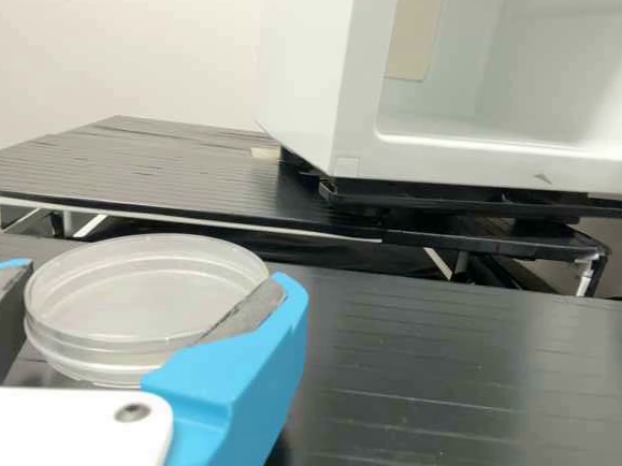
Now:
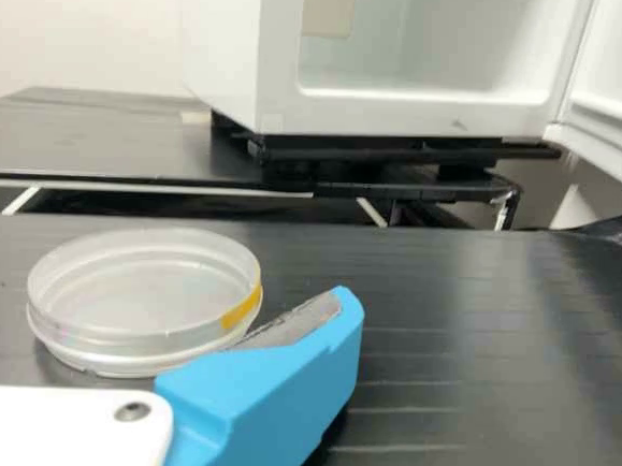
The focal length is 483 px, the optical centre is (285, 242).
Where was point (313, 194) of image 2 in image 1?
[380, 241]
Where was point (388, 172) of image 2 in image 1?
[463, 223]
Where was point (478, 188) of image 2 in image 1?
[562, 246]
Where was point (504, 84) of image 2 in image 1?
[593, 137]
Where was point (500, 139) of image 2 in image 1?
[585, 194]
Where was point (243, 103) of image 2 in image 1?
[318, 145]
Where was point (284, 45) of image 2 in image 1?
[364, 91]
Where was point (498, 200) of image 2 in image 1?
[584, 260]
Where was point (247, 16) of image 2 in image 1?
[329, 61]
